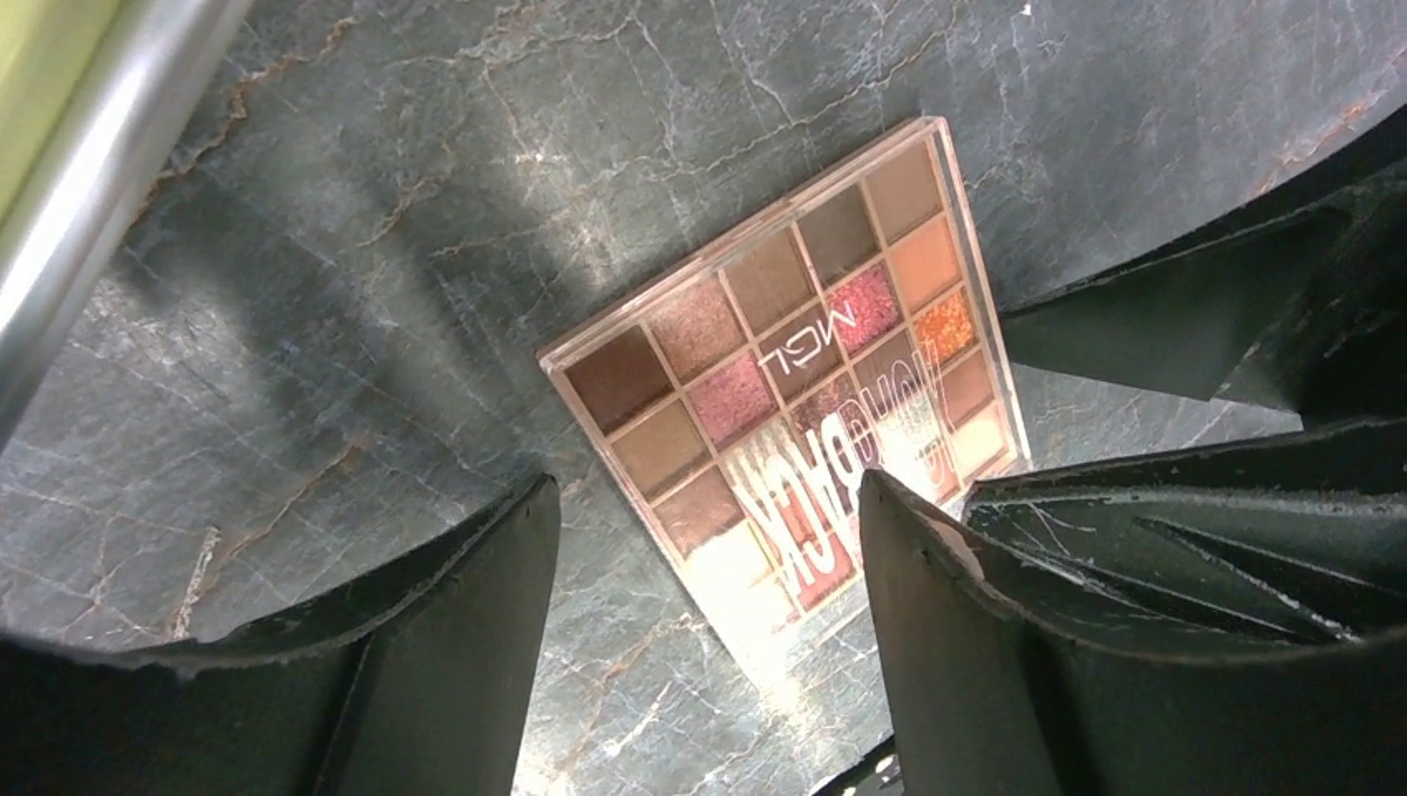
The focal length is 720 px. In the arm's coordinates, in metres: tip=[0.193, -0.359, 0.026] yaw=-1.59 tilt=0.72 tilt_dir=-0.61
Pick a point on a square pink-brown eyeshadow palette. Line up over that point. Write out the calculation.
Square pink-brown eyeshadow palette: pixel (793, 365)
Where the gripper would land: (673, 462)
Gap right in the image ≈ 0.032 m
Gap up in the image ≈ 0.020 m
Image right, in the arm's axes = (cos(yaw), sin(yaw)) = (cos(-1.59), sin(-1.59)) = (-0.019, -1.000)
Image up, in the arm's axes = (-sin(yaw), cos(yaw)) = (1.000, -0.019)
Move = gap right × image right + gap up × image up = 0.032 × (-0.019, -1.000) + 0.020 × (1.000, -0.019) = (0.019, -0.032) m
Target = tip + move = (0.193, -0.359) + (0.019, -0.032) = (0.212, -0.391) m
Length of the move = √(0.019² + (-0.032)²) = 0.037 m
Lined up before the move (within 0.02 m)? 0.037 ≥ 0.02, so no
